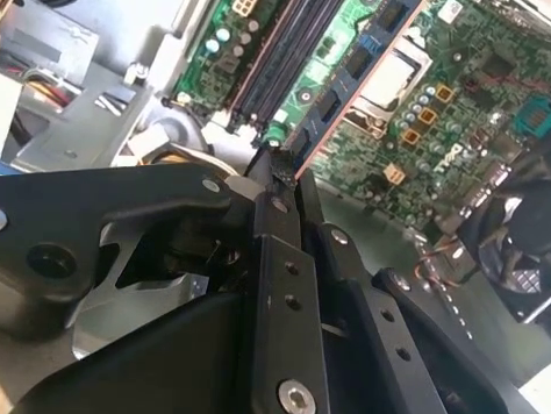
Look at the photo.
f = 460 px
Could you estimate how far the ram at [353, 70] is from the camera? Around 14.7 cm.
Estimate the true distance between the ram at [353, 70] and the surface at [223, 359]. Around 10.6 cm.
What's the depth to the board at [476, 63]? Around 31.7 cm.
Of the surface at [216, 95] and the surface at [27, 108], is the latter farther from the camera? No.
is the surface at [28, 137] nearer to camera compared to the surface at [358, 334] No.
